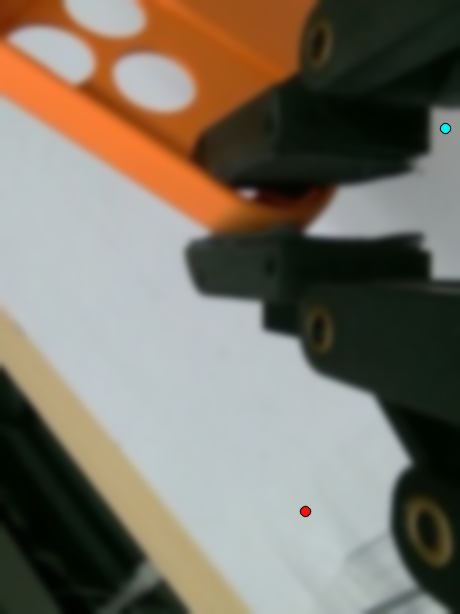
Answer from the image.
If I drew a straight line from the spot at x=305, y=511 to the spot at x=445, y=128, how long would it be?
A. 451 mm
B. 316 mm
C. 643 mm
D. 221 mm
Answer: D. 221 mm
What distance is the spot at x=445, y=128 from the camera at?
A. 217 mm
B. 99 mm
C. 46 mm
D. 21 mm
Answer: A. 217 mm
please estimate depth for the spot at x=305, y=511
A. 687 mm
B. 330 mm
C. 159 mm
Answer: B. 330 mm
